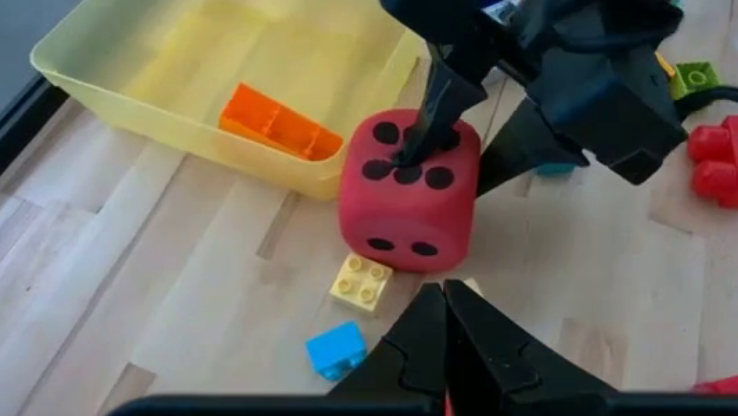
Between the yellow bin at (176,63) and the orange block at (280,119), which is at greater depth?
The yellow bin
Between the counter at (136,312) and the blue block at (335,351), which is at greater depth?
The counter
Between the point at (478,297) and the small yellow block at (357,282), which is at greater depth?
The small yellow block at (357,282)
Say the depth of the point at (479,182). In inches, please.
11.9 in
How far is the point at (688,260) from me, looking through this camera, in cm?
30.2 cm
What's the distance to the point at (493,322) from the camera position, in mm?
79 mm
